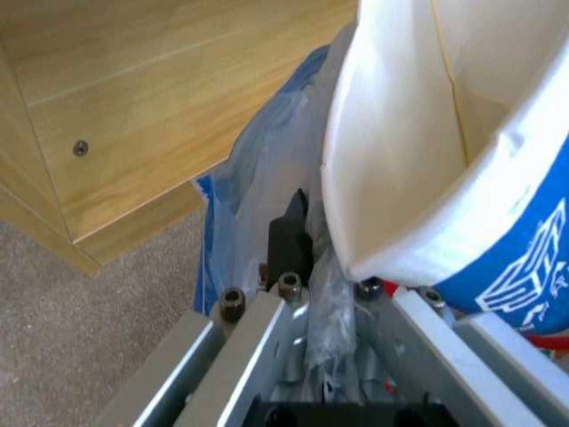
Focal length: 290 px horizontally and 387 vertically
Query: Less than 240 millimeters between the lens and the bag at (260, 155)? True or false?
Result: True
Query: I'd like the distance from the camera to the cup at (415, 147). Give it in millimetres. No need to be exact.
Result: 122 millimeters
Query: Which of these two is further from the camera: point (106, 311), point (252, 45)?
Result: Point (252, 45)
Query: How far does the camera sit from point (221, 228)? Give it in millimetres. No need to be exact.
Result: 165 millimeters
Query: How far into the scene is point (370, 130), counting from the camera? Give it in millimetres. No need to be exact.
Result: 117 millimeters
